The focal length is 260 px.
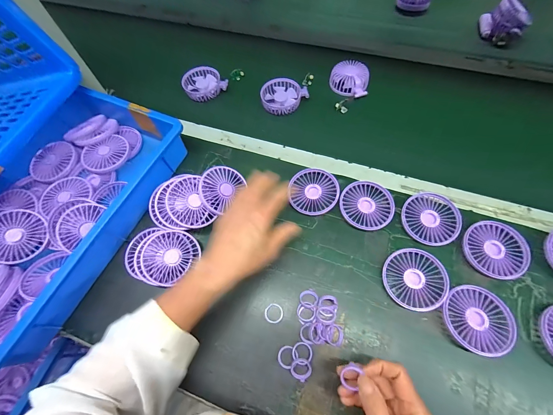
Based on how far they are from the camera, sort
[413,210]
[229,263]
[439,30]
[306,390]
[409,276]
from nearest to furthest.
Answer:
[229,263], [306,390], [409,276], [413,210], [439,30]

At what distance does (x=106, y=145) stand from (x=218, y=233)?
32.8 cm

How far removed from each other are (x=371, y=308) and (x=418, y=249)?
0.385 feet

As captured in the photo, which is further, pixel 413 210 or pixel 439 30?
pixel 439 30

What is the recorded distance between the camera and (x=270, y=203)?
0.35 m

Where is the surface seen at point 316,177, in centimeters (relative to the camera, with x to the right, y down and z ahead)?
(7.3, -5.4, 46.2)

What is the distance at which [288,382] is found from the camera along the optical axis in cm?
34.5

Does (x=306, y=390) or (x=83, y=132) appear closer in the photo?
(x=306, y=390)

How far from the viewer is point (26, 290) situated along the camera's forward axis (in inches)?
14.94

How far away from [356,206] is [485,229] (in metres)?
0.20

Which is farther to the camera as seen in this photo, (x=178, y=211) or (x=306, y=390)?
(x=178, y=211)

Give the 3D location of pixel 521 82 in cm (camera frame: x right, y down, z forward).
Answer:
(58.1, -29.7, 60.6)

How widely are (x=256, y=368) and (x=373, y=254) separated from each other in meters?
0.24

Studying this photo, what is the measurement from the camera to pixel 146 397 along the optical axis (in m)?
0.28

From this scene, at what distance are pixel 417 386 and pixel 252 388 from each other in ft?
0.71

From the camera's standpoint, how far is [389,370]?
0.936 ft

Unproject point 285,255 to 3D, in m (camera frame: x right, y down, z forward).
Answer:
(0.015, 0.079, 0.417)

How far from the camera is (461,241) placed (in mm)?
400

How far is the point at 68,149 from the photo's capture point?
488mm

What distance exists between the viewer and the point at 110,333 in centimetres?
29.0

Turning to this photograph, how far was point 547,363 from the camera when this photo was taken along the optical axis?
0.34 metres

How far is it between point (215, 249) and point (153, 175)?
0.701ft

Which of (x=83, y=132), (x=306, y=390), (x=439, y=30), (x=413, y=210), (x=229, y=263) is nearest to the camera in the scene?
(x=229, y=263)
